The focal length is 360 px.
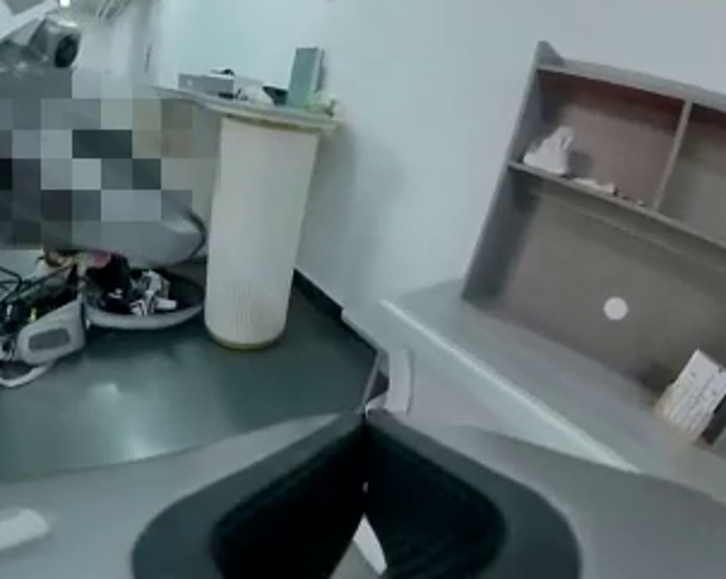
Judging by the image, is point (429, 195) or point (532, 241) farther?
point (429, 195)

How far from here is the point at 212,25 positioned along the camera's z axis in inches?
80.33

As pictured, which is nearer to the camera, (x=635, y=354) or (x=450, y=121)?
(x=635, y=354)

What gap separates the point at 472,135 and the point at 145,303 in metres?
1.076

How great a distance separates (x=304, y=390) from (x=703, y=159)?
45.69 inches

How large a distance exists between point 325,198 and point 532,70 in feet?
2.995

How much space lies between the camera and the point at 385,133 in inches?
43.58

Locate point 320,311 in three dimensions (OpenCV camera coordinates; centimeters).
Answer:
(-17.1, 9.0, 148.7)

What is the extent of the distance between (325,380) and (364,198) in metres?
0.625

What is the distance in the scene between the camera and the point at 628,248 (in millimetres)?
676

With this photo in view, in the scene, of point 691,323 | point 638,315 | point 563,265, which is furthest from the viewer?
point 563,265

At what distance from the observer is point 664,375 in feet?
2.162

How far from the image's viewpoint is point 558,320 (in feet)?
2.697

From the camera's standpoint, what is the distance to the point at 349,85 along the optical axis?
118.5cm

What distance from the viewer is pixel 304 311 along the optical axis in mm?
1454

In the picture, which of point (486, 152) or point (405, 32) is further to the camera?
point (405, 32)

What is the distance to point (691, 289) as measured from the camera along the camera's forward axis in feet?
1.956

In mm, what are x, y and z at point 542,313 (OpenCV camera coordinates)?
(441, 68, 852)

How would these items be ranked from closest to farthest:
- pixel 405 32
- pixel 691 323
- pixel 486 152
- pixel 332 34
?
pixel 691 323 → pixel 486 152 → pixel 405 32 → pixel 332 34

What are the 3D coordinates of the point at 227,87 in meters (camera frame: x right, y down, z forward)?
(-0.484, -0.697, 1.107)

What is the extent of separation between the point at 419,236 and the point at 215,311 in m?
0.698

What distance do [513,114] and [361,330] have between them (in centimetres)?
64.7

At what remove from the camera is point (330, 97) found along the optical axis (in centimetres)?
118.6
